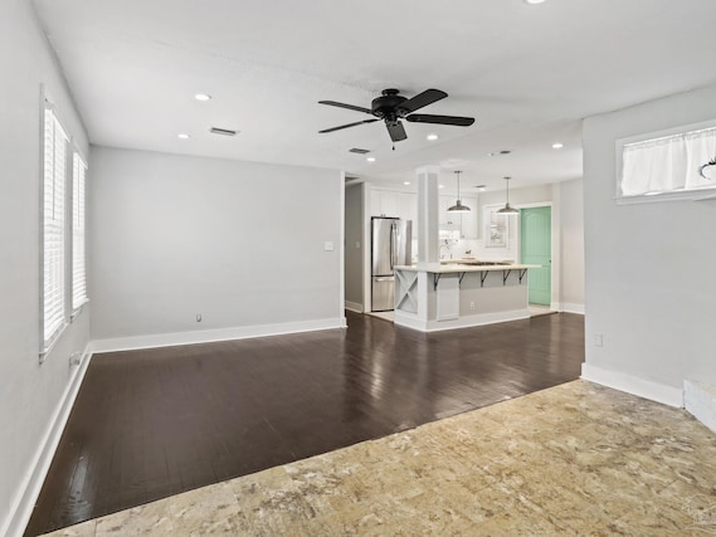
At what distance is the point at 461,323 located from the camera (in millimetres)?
6681

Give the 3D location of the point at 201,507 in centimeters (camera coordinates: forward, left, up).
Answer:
(201, 78, -118)

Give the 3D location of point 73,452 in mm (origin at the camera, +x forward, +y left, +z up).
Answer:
(2550, 1799, -1160)

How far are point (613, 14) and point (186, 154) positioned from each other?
481 centimetres

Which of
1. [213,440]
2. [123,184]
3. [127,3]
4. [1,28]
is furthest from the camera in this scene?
[123,184]

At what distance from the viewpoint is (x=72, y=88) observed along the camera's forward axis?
3189 mm

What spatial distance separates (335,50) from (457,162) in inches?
150

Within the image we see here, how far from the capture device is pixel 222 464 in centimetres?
243

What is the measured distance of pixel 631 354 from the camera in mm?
3734

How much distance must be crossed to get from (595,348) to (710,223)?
1.43 m

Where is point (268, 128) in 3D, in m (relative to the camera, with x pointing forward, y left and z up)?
(4.33, 0.95, 1.49)

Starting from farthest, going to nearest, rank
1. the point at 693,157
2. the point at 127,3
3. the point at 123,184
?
the point at 123,184
the point at 693,157
the point at 127,3

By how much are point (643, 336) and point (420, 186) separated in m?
3.75

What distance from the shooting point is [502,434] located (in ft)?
9.32

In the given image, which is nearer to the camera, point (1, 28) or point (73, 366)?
point (1, 28)

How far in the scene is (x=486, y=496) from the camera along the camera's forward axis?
2.14 metres

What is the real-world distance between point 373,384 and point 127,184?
12.8ft

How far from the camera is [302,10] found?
221 cm

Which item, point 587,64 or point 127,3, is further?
point 587,64

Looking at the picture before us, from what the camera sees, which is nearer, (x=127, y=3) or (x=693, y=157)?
(x=127, y=3)

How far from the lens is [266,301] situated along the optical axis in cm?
604

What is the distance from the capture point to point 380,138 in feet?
15.6

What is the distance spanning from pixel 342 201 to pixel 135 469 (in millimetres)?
4986
